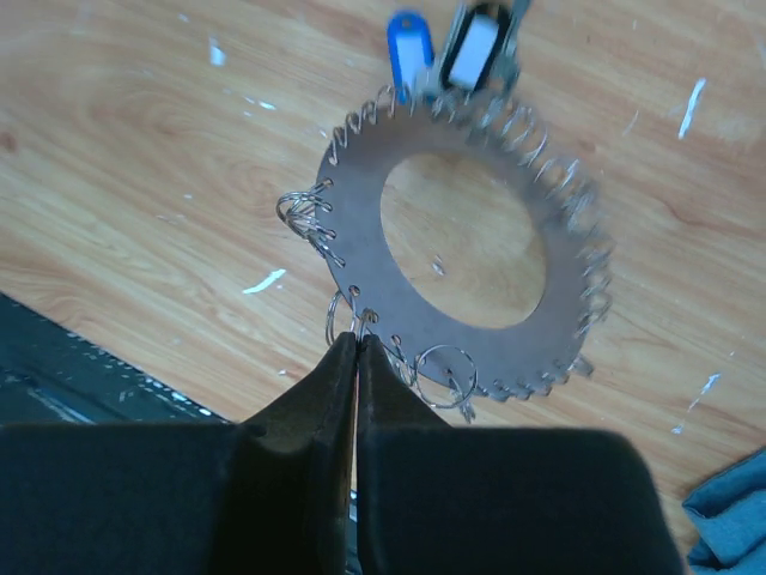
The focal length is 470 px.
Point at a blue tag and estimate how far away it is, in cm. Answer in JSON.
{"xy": [411, 50], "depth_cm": 23.1}
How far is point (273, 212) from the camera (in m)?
0.285
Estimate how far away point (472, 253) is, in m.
0.262
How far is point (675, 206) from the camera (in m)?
0.232
